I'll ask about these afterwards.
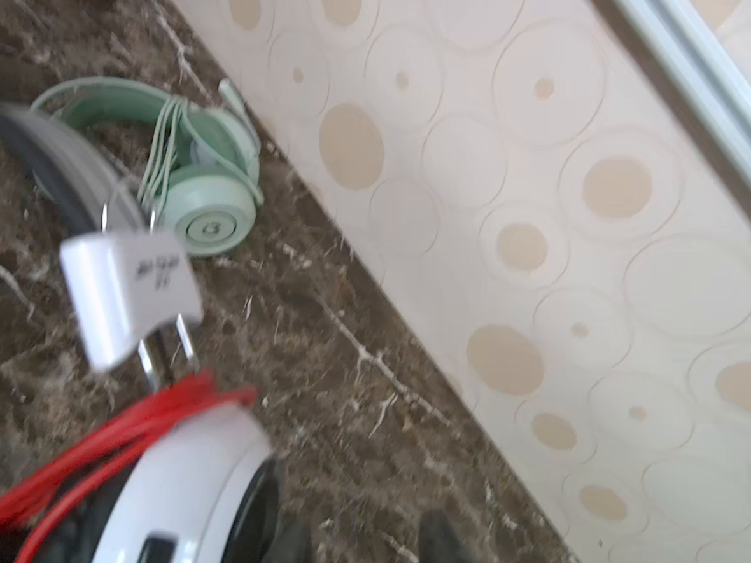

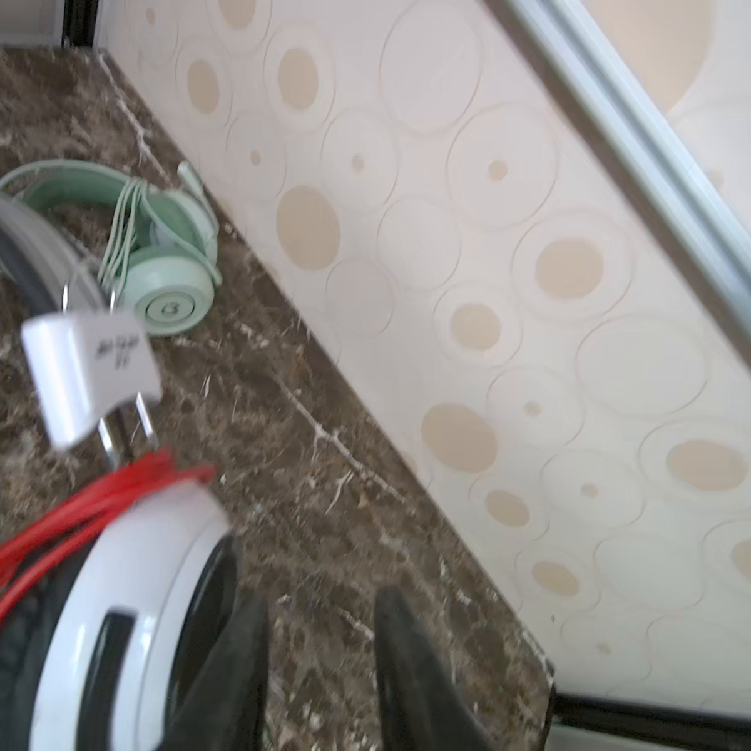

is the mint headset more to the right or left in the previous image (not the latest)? left
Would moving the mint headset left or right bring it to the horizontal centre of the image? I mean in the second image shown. right
